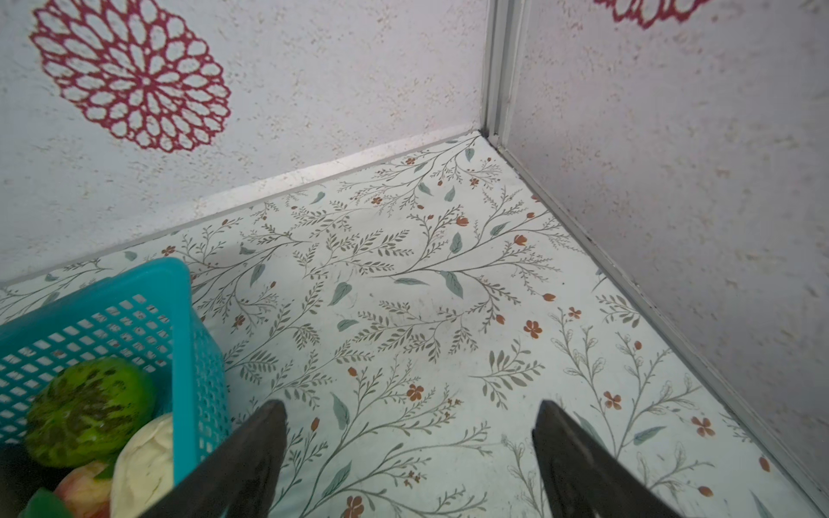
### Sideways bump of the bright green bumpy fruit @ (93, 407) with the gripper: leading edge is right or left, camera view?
Left

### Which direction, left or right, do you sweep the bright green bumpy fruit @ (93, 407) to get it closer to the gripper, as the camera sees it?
Right

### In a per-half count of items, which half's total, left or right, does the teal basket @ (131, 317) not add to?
Right

